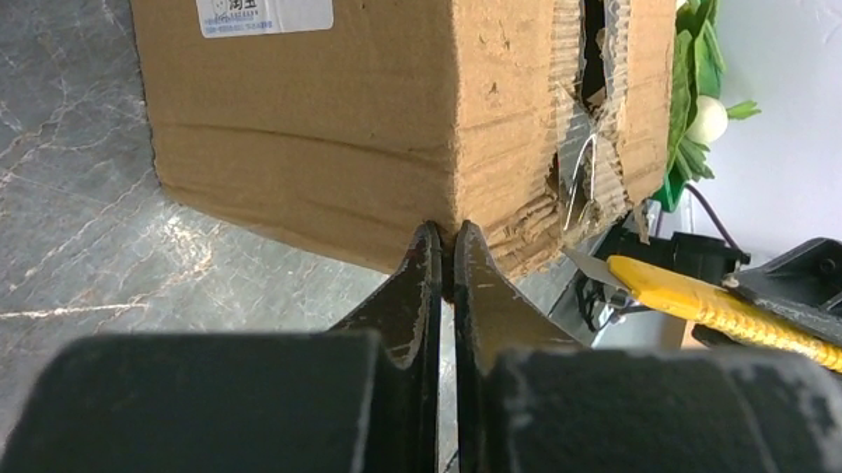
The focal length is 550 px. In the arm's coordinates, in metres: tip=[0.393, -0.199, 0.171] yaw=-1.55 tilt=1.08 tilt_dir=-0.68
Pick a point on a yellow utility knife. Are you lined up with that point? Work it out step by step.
Yellow utility knife: pixel (674, 294)
Going straight down, the gripper lands at: (448, 235)
Error right in the picture ≈ 0.065 m
Error up in the picture ≈ -0.026 m
Picture right, in the arm's axes = (cos(yaw), sin(yaw)) = (cos(-1.55), sin(-1.55)) = (0.021, -1.000)
Picture up, in the arm's axes = (-sin(yaw), cos(yaw)) = (1.000, 0.021)
Move = error right · picture right + error up · picture up = 0.065 · (0.021, -1.000) + (-0.026) · (1.000, 0.021) = (-0.025, -0.066) m
Target = tip + move = (0.393, -0.199) + (-0.025, -0.066) = (0.368, -0.265) m
Distance to move = √((-0.025)² + (-0.066)²) = 0.071 m
Lined up (within 0.02 m)? 0.071 ≥ 0.02, so no
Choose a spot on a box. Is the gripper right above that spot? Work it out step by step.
Box: pixel (359, 32)
Going straight down, the gripper lands at: (448, 235)
Error right in the picture ≈ -0.015 m
Error up in the picture ≈ 0.054 m
Picture right, in the arm's axes = (cos(yaw), sin(yaw)) = (cos(-1.55), sin(-1.55)) = (0.021, -1.000)
Picture up, in the arm's axes = (-sin(yaw), cos(yaw)) = (1.000, 0.021)
Move = error right · picture right + error up · picture up = -0.015 · (0.021, -1.000) + 0.054 · (1.000, 0.021) = (0.054, 0.016) m
Target = tip + move = (0.393, -0.199) + (0.054, 0.016) = (0.447, -0.183) m
Distance to move = √(0.054² + 0.016²) = 0.056 m
Lined up (within 0.02 m)? 0.056 ≥ 0.02, so no
